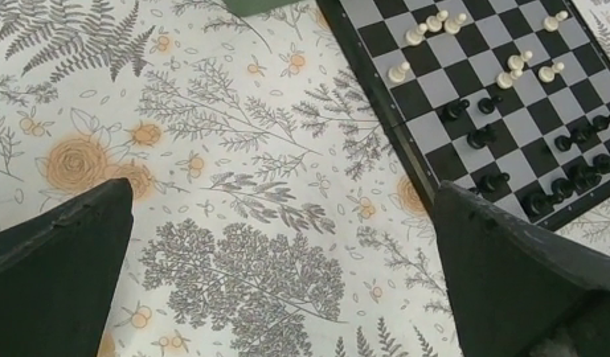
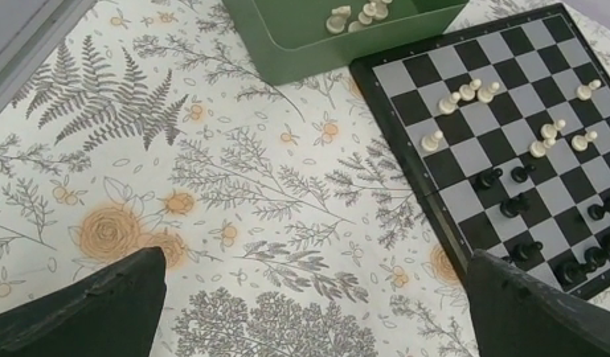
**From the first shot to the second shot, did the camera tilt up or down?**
up

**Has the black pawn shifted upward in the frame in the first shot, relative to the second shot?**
yes

